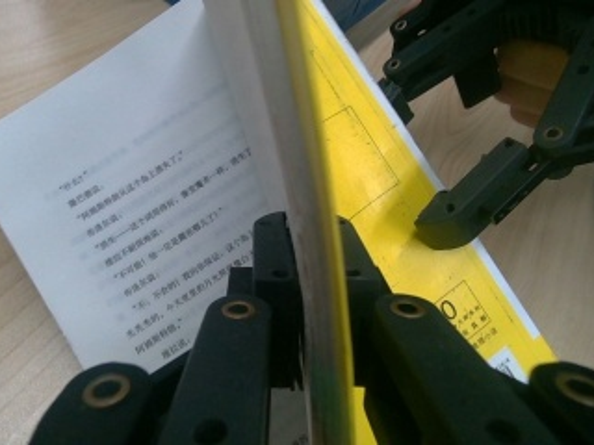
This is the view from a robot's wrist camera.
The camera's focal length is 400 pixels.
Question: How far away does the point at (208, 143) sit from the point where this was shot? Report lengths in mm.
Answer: 151 mm

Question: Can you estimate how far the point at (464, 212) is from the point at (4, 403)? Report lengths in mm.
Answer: 175 mm

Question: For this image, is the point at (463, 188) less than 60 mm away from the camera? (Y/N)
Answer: N

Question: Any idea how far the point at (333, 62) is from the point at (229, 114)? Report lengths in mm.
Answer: 42 mm

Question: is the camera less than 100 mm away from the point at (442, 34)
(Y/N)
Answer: N

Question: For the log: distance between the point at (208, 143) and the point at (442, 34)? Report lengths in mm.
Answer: 114 mm

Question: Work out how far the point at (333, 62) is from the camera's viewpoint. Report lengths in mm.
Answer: 143 mm

